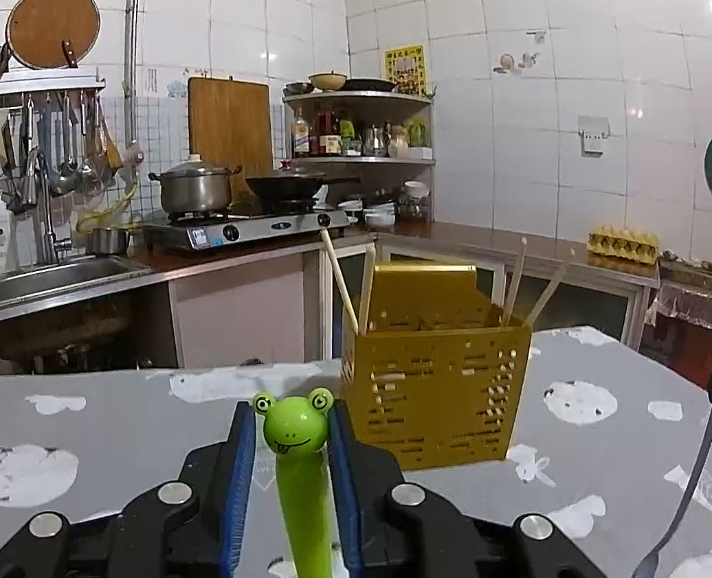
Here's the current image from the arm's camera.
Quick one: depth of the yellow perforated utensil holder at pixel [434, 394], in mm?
Roughly 332 mm
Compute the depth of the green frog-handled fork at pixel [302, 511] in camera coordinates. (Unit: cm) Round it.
Roughly 11 cm
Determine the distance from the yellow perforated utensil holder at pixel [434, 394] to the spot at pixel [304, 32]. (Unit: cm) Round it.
Roughly 226 cm
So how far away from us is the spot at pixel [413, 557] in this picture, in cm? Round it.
Roughly 6 cm
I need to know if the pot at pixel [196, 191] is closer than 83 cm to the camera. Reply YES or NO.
NO
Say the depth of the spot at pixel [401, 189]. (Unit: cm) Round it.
Roughly 225 cm
